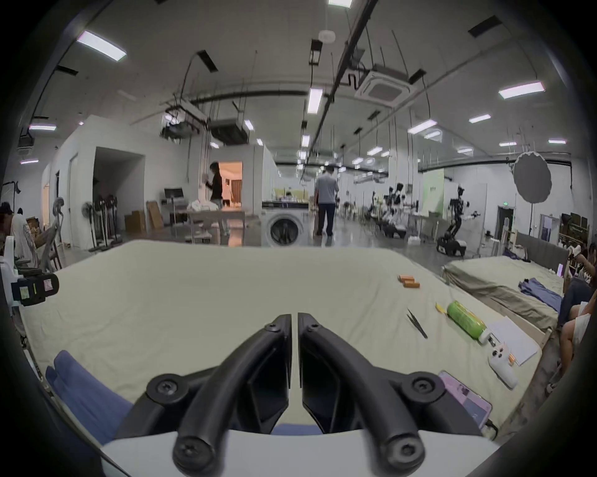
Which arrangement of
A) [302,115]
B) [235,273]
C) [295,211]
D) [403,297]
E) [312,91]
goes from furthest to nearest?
[302,115] > [312,91] > [295,211] > [235,273] > [403,297]

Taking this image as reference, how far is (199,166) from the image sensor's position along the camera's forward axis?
563.8cm

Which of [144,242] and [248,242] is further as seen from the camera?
[248,242]

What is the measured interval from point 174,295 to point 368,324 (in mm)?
597

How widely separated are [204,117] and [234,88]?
1.953 meters

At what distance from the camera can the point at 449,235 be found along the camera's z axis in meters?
2.963

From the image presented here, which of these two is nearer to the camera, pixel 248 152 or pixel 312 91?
pixel 312 91

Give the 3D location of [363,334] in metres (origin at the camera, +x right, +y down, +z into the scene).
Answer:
(0.156, 0.231, 0.368)

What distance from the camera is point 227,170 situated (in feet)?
21.741

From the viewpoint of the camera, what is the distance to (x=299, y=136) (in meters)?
8.031

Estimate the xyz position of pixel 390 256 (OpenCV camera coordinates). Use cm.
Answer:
(55.0, 10.8, 97.2)

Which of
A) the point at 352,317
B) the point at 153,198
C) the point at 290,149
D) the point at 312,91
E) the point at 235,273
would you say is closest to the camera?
the point at 352,317

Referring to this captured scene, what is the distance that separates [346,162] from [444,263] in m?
7.208

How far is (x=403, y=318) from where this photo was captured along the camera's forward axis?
0.412 metres

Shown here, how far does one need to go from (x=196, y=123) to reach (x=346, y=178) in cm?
695.8

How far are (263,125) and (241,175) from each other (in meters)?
3.579

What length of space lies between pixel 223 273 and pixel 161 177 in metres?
6.184

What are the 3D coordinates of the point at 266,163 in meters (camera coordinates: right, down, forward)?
(-1.353, -3.210, 7.027)

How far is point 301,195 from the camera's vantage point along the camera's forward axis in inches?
316.99

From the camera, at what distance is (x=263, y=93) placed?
3.542 meters

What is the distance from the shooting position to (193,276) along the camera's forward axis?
0.623 m

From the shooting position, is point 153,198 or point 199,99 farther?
point 153,198

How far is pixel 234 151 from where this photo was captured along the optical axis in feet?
20.649
